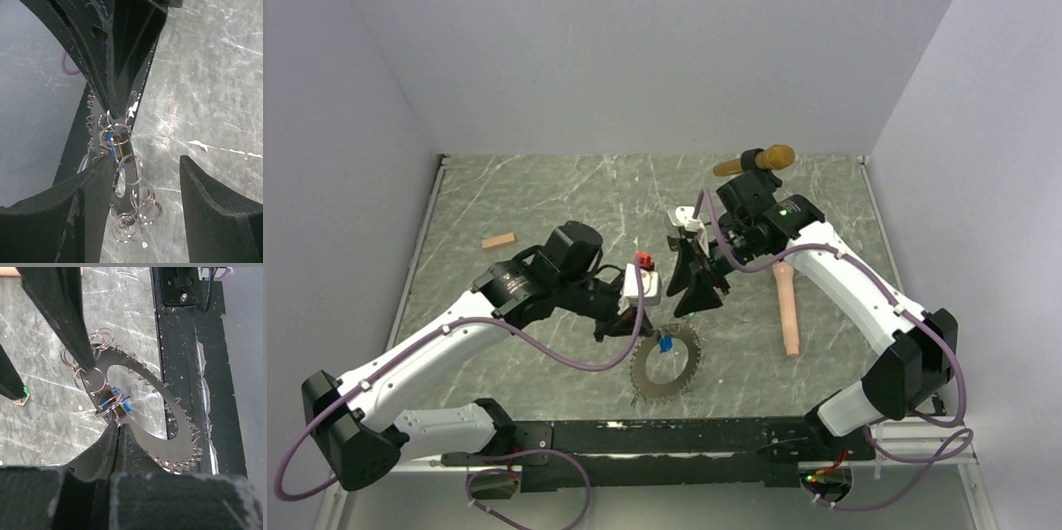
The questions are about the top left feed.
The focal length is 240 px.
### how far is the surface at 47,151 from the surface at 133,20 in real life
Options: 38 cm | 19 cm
38 cm

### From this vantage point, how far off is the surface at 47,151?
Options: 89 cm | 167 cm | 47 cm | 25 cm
47 cm

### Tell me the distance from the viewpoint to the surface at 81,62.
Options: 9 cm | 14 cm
14 cm

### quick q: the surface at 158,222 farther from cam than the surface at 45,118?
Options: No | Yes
No

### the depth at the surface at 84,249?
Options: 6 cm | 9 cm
9 cm

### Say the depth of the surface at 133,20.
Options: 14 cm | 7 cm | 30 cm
14 cm

